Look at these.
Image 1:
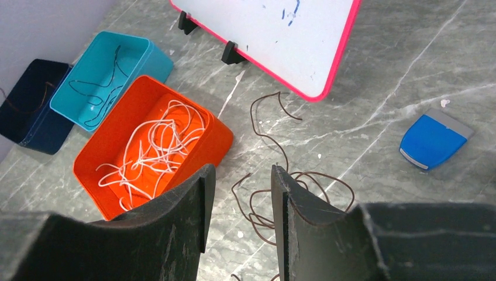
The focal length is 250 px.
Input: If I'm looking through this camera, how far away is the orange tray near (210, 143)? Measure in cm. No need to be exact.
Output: 32 cm
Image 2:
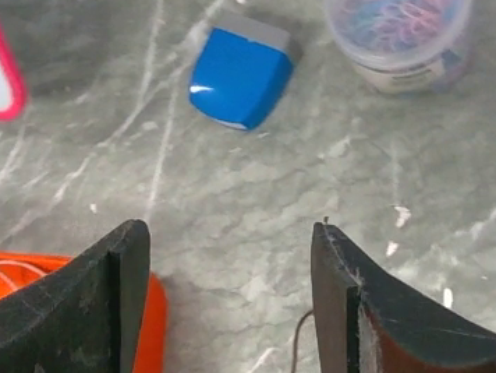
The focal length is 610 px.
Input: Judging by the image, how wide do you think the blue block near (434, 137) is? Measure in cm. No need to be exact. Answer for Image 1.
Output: 6 cm
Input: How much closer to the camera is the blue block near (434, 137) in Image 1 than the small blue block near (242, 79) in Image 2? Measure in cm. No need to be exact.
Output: 6 cm
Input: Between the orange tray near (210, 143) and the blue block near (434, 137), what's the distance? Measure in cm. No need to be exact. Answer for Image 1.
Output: 24 cm
